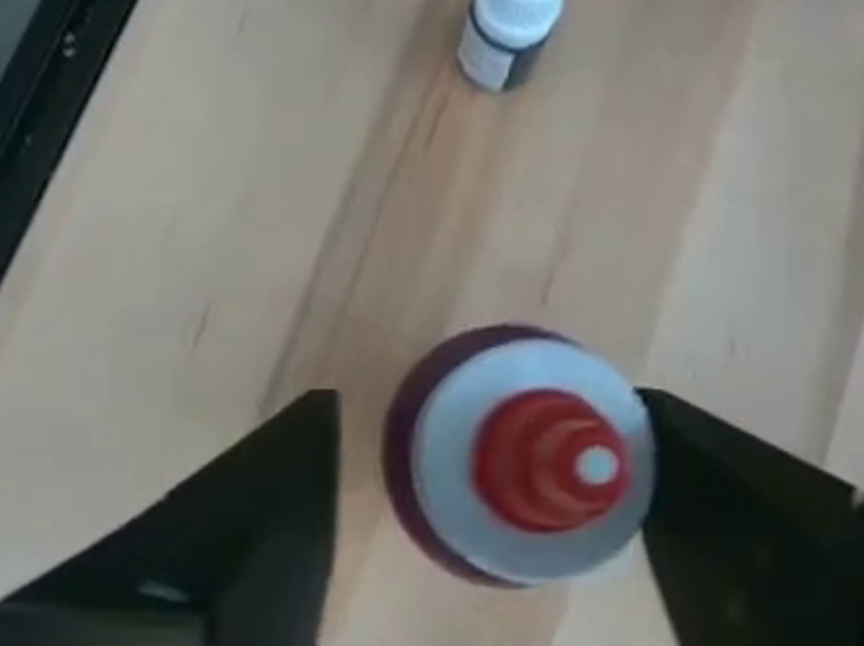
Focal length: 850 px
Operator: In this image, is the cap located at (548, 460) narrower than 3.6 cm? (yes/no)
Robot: Yes.
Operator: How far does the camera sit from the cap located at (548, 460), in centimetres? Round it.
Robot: 9 cm.
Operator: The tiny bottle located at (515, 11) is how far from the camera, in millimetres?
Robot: 168 mm.
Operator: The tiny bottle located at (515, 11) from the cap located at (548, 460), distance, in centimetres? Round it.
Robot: 11 cm.
